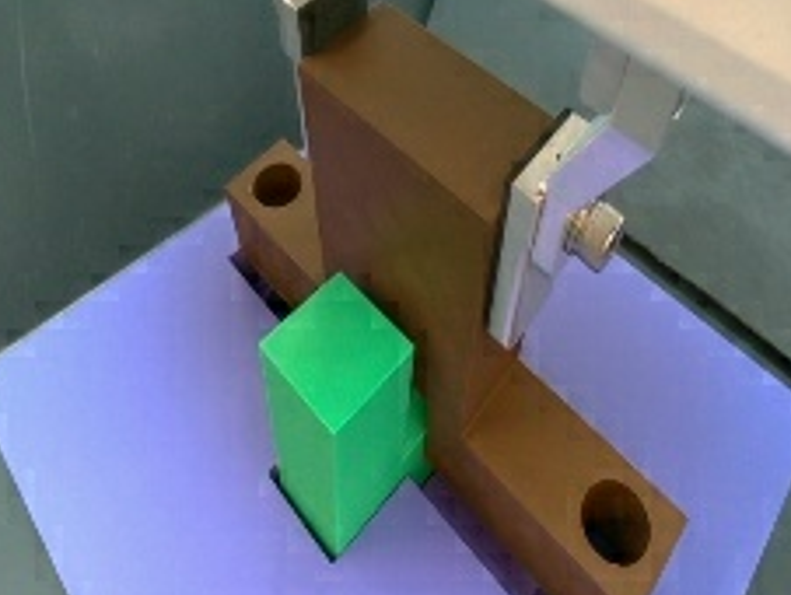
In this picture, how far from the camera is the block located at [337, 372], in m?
The block located at [337, 372] is at a depth of 0.141 meters.
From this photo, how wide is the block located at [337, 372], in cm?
The real-world width of the block located at [337, 372] is close to 3.8 centimeters.
